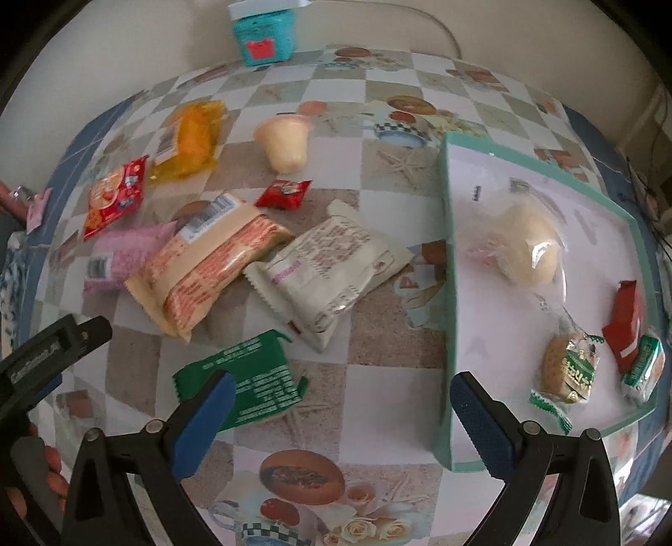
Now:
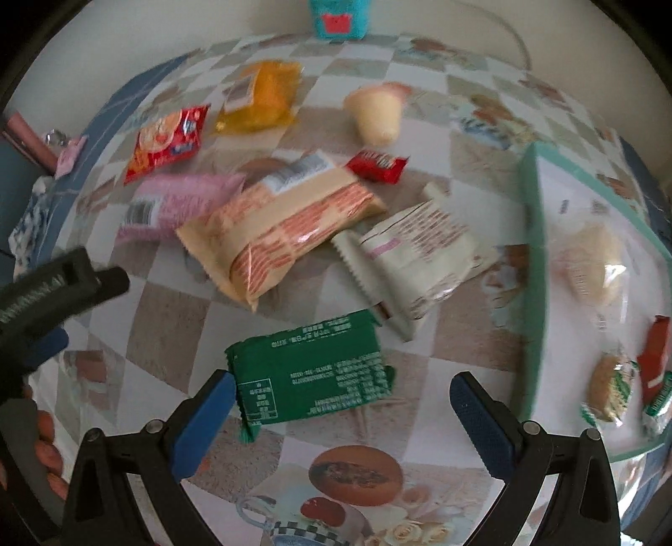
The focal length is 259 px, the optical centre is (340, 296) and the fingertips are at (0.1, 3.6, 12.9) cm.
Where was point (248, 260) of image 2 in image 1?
[174, 301]
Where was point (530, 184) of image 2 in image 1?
[443, 176]
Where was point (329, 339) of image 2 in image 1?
[244, 358]
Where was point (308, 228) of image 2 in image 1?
[218, 267]
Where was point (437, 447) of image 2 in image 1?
[370, 447]
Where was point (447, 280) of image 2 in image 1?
[346, 292]
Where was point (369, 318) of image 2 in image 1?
[277, 336]
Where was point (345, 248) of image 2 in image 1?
[255, 277]
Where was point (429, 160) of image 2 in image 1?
[339, 175]
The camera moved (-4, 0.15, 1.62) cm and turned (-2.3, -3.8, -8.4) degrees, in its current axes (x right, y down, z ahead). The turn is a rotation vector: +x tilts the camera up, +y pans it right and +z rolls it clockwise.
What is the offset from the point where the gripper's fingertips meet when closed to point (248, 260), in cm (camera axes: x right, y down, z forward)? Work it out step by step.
In image 1: (174, 301)
Lens distortion: too large to triangulate
Depth ≈ 11.0 cm
Right of the camera ≈ -4.1 cm
Down from the camera ≈ -1.6 cm
Offset = (right, down, depth) - fingertips = (-4.1, -1.6, 11.0) - (0.1, 3.6, 12.9) = (-4.2, -5.2, -1.9) cm
Would closing now pinch that exact spot? no
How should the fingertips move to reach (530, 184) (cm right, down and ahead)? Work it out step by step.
In image 1: (443, 176)
Lens distortion: too large to triangulate
Depth ≈ 13.6 cm
Right of the camera ≈ 13.7 cm
Down from the camera ≈ -8.1 cm
Offset = (right, down, depth) - fingertips = (13.7, -8.1, 13.6) - (0.1, 3.6, 12.9) = (13.6, -11.7, 0.7) cm
Would closing now pinch that exact spot? no
